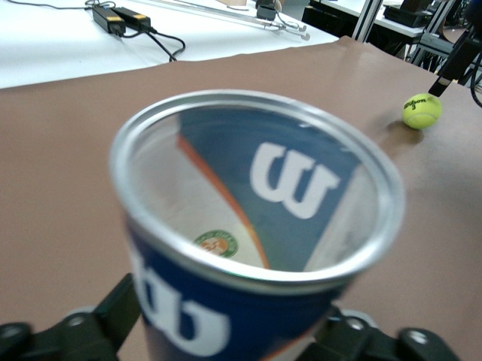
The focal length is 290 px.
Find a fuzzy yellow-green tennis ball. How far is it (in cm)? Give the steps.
Pixel: (422, 109)
Endpoints: (422, 94), (422, 128)
Size in pixels = 128 − 94 = 34 px
Actual size ≈ 6.5 cm
Depth = focal length × actual size ÷ size in pixels = 290 × 6.5 ÷ 34 = 55.4 cm
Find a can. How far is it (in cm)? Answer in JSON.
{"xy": [260, 202], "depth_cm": 16.2}
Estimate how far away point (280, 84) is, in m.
0.625
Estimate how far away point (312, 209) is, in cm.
15.0
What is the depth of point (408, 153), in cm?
50.6
